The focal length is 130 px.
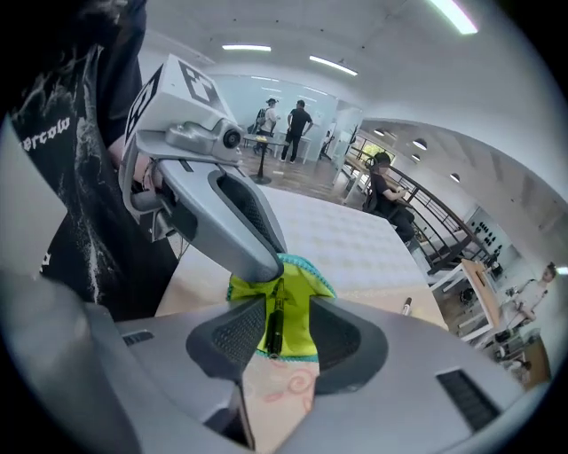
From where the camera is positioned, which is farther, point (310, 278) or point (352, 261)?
point (352, 261)

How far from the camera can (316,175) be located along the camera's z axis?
3451 millimetres

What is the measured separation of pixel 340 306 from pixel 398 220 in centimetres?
210.2

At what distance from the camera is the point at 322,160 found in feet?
16.461

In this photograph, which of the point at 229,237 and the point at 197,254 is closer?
the point at 229,237

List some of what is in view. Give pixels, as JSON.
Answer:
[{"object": "dark pen", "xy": [274, 321]}]

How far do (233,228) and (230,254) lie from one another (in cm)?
1.9

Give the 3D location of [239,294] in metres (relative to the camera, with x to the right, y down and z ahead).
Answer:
(-0.039, 0.054, 0.101)

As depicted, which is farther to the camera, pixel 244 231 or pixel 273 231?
pixel 273 231

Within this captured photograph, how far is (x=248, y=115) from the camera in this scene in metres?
3.340

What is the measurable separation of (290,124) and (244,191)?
3832mm

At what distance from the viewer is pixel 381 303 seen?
266 mm

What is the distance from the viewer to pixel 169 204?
8.9 cm

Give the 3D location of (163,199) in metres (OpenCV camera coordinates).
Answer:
(-0.103, -0.025, 0.088)

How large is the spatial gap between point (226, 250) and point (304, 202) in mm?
458

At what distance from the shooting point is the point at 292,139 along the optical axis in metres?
3.228

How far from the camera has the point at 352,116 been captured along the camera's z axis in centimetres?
358.8

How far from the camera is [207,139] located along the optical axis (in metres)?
0.103
